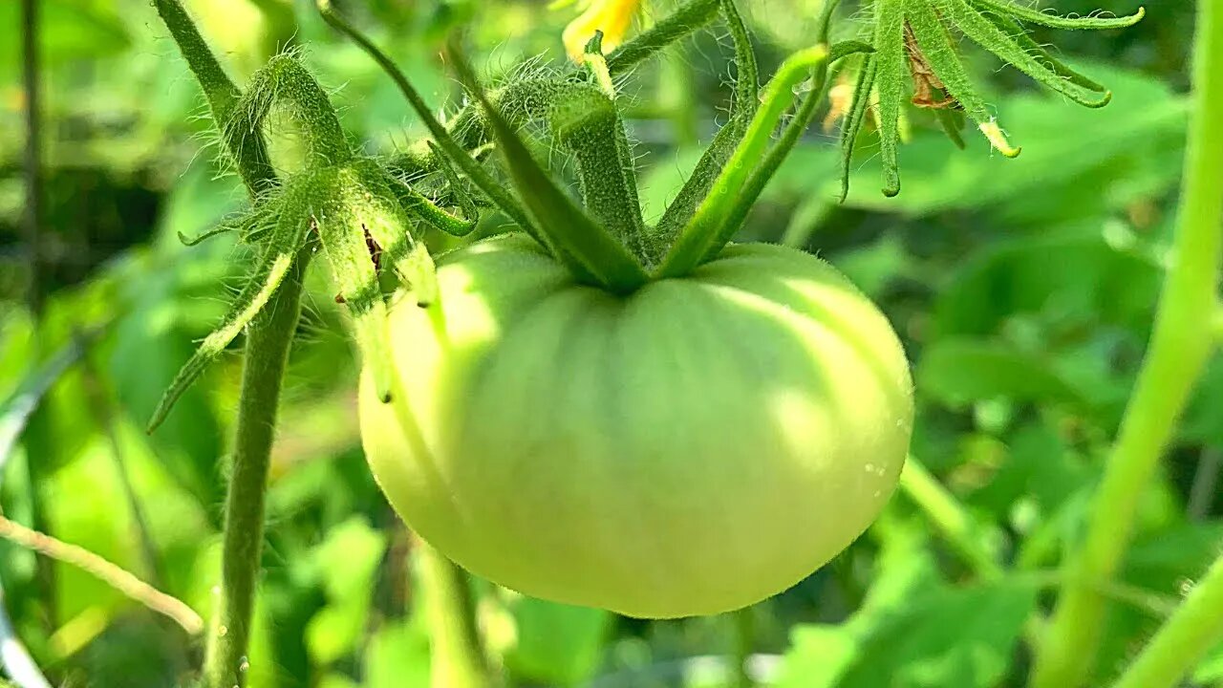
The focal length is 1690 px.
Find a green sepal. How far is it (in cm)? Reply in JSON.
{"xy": [253, 288], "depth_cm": 18.6}
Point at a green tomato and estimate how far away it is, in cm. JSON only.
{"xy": [640, 427], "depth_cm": 17.5}
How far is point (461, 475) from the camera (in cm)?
18.0
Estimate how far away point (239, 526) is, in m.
0.21
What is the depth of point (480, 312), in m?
0.18
